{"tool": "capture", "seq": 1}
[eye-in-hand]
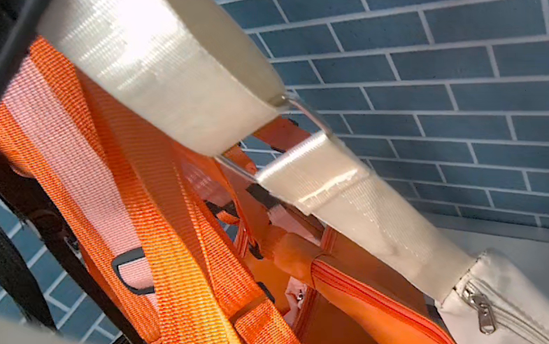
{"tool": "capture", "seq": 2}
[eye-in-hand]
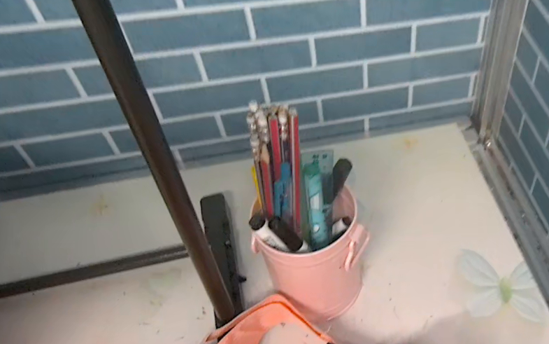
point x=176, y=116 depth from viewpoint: 657 millimeters
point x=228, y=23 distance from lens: 578 millimeters
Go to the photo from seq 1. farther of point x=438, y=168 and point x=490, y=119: point x=438, y=168
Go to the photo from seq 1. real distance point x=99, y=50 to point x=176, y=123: 21 millimeters
